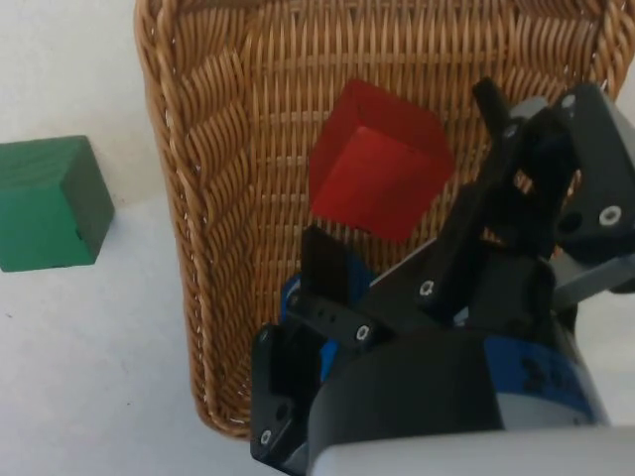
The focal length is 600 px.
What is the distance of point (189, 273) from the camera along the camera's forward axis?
307 mm

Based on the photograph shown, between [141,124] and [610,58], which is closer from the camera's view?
[610,58]

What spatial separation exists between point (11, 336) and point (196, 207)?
215mm

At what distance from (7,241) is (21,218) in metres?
0.018

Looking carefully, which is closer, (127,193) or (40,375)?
(127,193)

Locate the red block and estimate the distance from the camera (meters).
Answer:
[377,161], 0.262 meters

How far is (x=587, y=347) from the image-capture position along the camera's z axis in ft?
1.450

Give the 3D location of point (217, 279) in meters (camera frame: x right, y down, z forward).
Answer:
(-0.055, 0.016, 0.325)

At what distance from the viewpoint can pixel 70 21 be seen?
28.8cm

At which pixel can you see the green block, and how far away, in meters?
(49,202), 0.292 meters

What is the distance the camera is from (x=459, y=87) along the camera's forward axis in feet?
0.990

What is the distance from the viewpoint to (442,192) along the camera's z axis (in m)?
0.341

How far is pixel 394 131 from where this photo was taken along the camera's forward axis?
0.862ft

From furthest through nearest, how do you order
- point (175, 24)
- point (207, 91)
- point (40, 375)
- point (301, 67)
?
point (40, 375)
point (301, 67)
point (207, 91)
point (175, 24)

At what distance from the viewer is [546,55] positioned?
0.274 metres

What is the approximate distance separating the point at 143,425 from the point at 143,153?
0.246 metres

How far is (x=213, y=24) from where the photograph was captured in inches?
10.29

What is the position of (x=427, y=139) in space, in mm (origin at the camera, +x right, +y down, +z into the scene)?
(49, -50, 276)

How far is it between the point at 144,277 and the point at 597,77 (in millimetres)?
279
